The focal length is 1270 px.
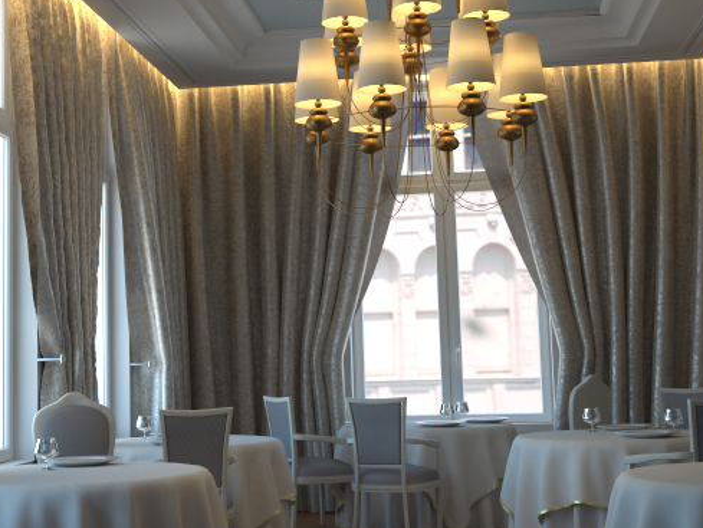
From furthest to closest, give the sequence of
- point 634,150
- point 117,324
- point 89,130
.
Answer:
point 634,150, point 117,324, point 89,130

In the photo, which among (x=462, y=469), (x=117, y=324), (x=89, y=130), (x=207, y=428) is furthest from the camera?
(x=117, y=324)

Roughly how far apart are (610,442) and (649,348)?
372 cm

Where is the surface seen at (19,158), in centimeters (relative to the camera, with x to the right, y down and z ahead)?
(-220, -69, 832)

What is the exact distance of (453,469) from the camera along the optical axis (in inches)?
401

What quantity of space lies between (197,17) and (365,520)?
416 centimetres

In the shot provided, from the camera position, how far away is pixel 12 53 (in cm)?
821

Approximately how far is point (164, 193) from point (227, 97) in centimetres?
142

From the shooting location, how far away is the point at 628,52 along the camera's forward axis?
11.5m

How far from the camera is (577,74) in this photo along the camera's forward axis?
475 inches

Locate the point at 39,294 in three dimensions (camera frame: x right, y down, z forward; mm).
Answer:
(-2079, 203, 8400)

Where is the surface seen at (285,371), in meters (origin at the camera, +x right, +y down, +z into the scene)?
(-0.62, 1.00, 11.90)

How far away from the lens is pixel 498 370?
61.3 feet

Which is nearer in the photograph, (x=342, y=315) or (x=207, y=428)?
(x=207, y=428)

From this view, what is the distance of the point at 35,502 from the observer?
19.6 ft

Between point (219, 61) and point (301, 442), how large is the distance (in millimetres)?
3624

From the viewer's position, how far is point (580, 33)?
442 inches

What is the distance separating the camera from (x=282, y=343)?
12.0 meters

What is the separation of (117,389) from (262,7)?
3.51 meters

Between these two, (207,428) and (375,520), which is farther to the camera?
(375,520)

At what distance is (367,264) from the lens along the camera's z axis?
12.2m

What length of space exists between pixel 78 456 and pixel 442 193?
597 cm

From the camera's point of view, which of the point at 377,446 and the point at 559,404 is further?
the point at 559,404
